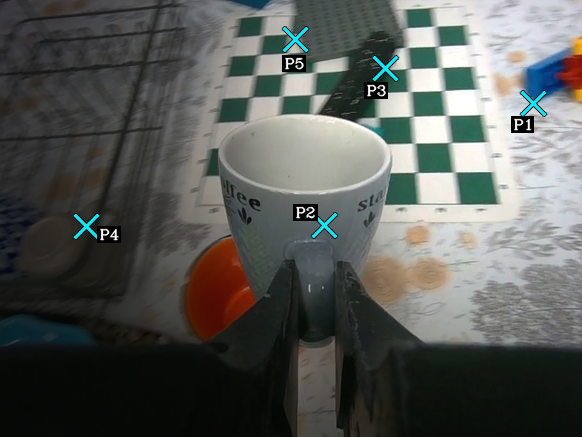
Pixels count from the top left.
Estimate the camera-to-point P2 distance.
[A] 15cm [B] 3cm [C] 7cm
A
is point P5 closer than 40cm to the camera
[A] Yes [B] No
B
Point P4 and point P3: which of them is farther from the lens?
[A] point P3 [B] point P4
A
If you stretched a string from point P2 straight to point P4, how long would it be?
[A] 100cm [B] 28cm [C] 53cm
B
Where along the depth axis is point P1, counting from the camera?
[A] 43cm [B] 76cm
A
